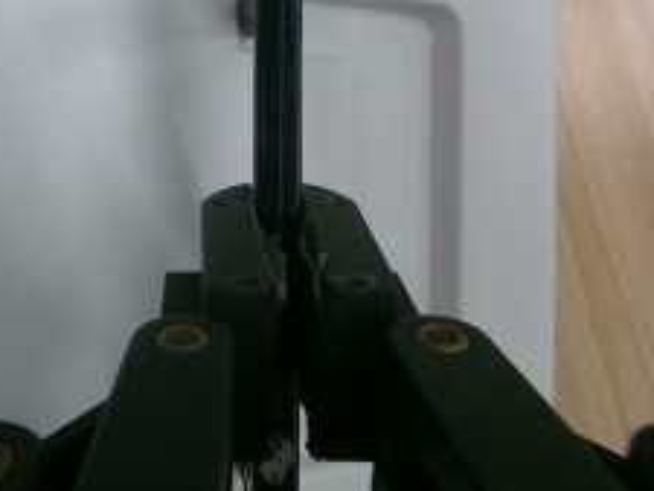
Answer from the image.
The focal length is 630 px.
1. Compare the depth of the thin black handle @ (x=277, y=76) and the point at (x=632, y=393). Which is farther?
point at (x=632, y=393)
2. Judging from the image, how far is the point at (x=388, y=138) from the thin black handle @ (x=277, y=76)? [millimeters] Number only.
101
3. I'd like the distance from the camera to the point at (x=388, y=138). [millimeters] Number only.
192
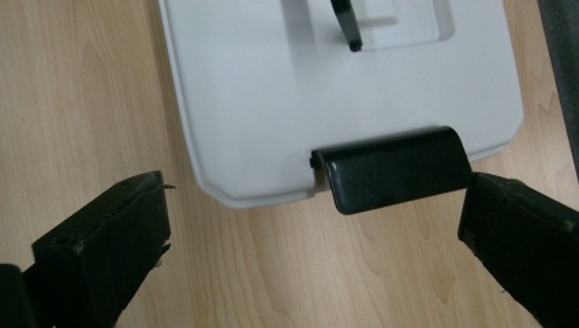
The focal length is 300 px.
4. Compare the depth of the lid @ (x=287, y=103) and the point at (x=17, y=155). Which is farther?
point at (x=17, y=155)
5. Judging from the image, how far is the point at (x=384, y=212) from the lid @ (x=287, y=103)? [millimeters] Number only.
199
6. I'd like the distance from the camera to the point at (x=215, y=118). [millimeters] Number only.
134
